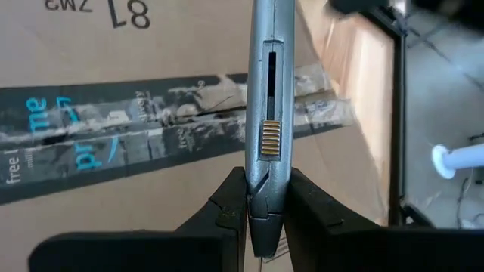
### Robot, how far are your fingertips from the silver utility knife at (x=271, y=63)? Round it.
Looks like 5 cm.

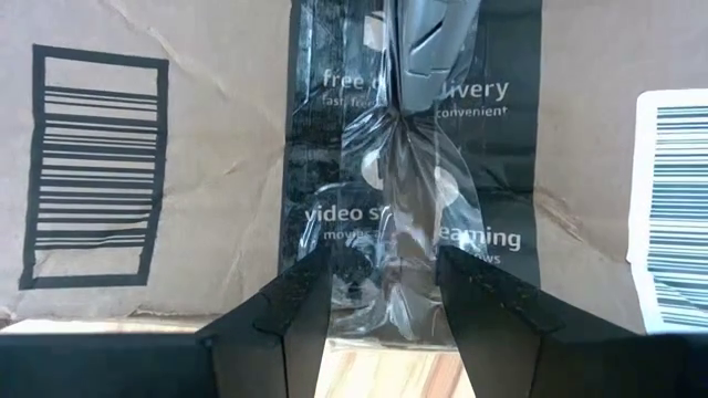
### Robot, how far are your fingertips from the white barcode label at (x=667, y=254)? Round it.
Looks like 8 cm.

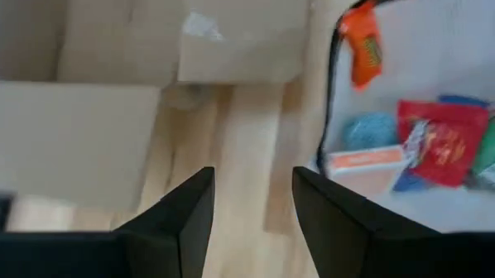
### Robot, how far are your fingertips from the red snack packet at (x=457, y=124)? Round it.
Looks like 25 cm.

